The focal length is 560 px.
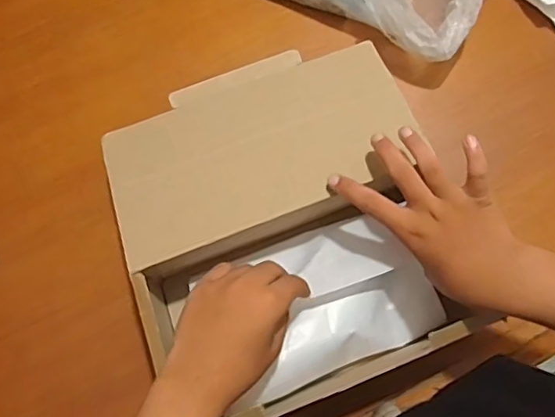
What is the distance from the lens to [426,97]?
1.920 ft

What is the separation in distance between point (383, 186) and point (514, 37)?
281 mm

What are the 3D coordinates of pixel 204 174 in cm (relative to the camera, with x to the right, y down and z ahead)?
(-6.3, -3.1, 49.4)

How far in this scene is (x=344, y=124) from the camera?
0.508 metres

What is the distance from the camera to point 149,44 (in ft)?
2.007

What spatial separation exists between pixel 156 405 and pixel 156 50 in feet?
1.250

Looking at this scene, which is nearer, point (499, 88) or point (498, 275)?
point (498, 275)

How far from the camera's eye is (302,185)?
50.0 centimetres

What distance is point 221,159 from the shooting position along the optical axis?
1.642 ft

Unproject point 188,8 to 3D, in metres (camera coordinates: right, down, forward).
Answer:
(-0.101, -0.228, 0.618)

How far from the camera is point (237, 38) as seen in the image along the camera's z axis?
0.611 m

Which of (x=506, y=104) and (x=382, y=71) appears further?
(x=506, y=104)

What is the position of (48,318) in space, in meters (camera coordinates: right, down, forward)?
(-0.211, 0.098, 0.547)

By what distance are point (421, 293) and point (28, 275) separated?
14.64 inches

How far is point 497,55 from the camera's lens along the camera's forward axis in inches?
23.37

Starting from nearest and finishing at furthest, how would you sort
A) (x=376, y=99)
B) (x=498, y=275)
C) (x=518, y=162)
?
(x=498, y=275), (x=376, y=99), (x=518, y=162)

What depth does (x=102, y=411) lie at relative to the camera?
0.531 m

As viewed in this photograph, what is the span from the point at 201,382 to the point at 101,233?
235mm

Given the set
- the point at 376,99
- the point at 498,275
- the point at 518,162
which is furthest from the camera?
the point at 518,162

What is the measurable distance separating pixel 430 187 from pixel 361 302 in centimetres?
12.9

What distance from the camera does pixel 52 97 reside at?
0.600 m

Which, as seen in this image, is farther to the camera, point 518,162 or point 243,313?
point 518,162

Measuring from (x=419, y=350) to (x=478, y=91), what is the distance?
29.2 centimetres
